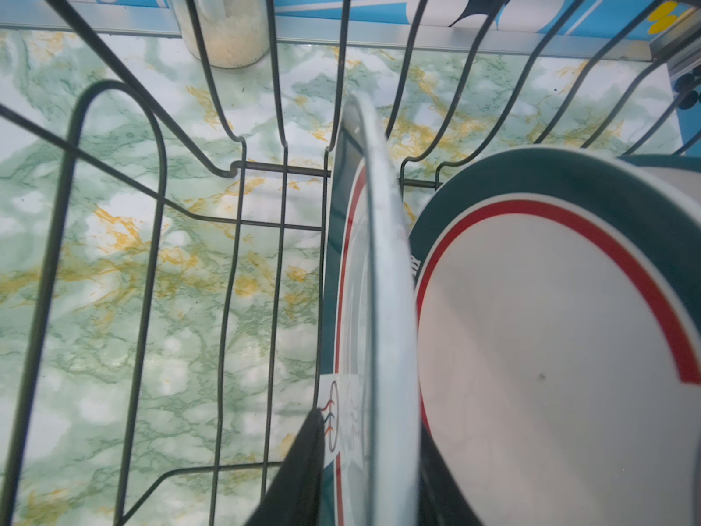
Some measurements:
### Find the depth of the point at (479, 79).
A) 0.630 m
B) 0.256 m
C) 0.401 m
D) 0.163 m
B

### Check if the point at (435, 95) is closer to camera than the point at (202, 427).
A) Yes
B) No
B

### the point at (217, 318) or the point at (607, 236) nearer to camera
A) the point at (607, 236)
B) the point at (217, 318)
A

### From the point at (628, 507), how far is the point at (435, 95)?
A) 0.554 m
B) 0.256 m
B

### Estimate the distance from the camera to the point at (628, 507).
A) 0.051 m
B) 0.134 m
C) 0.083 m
C

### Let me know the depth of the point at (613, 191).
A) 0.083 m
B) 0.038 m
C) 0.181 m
A

